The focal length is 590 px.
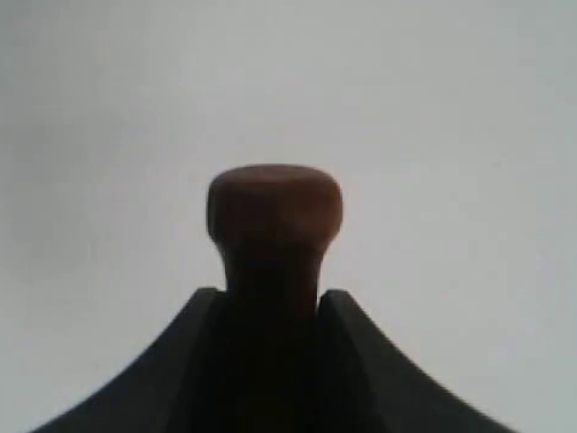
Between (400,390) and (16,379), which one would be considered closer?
(400,390)

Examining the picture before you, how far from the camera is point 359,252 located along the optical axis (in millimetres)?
295

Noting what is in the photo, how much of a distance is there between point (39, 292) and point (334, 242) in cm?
13.5

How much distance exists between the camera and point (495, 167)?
0.325 meters

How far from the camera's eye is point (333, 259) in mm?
290

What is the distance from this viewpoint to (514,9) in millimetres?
342

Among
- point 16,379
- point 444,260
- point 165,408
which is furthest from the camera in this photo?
point 444,260

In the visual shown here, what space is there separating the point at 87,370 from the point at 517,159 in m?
0.243

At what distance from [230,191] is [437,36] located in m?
0.253

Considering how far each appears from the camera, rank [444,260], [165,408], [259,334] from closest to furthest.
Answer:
[165,408] < [259,334] < [444,260]

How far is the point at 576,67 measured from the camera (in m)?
0.350

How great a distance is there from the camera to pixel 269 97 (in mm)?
289

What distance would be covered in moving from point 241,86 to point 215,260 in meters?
0.085

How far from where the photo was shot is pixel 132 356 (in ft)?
0.840

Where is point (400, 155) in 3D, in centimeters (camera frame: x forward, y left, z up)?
(30.8, -5.8, 3.1)

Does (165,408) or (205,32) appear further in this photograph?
(205,32)

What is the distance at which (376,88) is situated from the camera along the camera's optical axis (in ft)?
1.010

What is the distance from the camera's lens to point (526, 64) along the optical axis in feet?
1.114

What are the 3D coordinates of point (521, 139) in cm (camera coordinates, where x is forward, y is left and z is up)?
(33.3, -12.7, 4.2)

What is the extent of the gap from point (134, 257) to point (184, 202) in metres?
0.033

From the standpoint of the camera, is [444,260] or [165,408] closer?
[165,408]

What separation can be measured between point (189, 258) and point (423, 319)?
12.1 centimetres

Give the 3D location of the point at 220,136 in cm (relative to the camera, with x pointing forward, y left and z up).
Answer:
(27.9, 3.2, 3.8)
